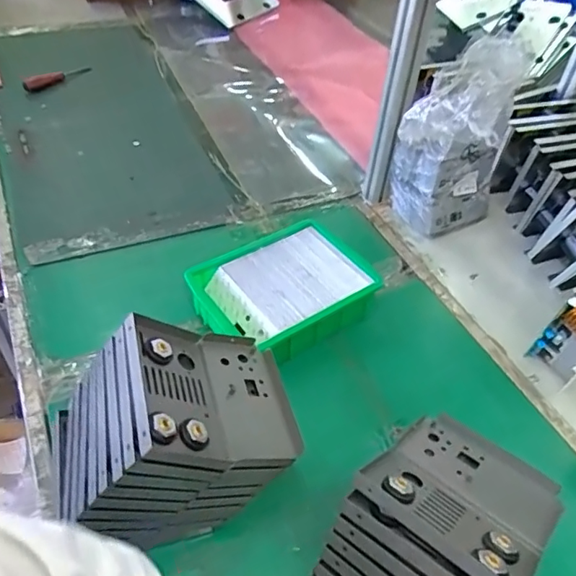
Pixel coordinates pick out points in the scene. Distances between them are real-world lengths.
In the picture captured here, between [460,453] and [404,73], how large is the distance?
60.4cm

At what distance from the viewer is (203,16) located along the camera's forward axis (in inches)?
68.94

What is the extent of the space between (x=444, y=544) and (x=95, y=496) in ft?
0.982

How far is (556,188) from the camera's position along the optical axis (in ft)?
2.989

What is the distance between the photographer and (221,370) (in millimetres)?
574

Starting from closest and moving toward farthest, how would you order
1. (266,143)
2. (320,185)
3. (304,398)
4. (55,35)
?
1. (304,398)
2. (320,185)
3. (266,143)
4. (55,35)

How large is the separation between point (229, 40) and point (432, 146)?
1068 mm

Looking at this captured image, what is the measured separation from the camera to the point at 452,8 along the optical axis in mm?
1510

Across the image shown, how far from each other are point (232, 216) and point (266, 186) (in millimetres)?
116

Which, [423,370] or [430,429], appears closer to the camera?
[430,429]

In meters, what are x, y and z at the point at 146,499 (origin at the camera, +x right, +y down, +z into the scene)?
(-0.128, 0.192, 0.480)

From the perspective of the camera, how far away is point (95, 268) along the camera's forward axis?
87.7cm

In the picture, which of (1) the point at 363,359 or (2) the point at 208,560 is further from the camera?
(1) the point at 363,359

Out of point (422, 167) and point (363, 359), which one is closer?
point (363, 359)

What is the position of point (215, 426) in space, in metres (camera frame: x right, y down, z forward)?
(-0.070, 0.133, 0.511)

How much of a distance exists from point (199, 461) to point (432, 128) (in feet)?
2.040

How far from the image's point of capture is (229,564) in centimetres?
56.5

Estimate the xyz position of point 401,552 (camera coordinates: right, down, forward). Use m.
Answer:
(0.096, 0.223, 0.446)

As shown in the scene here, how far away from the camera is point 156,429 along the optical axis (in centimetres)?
44.8

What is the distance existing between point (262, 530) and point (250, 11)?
64.88 inches

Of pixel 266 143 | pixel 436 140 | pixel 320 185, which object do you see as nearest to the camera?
pixel 436 140

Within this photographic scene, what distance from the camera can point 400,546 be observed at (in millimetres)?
447

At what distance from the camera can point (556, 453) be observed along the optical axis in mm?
705
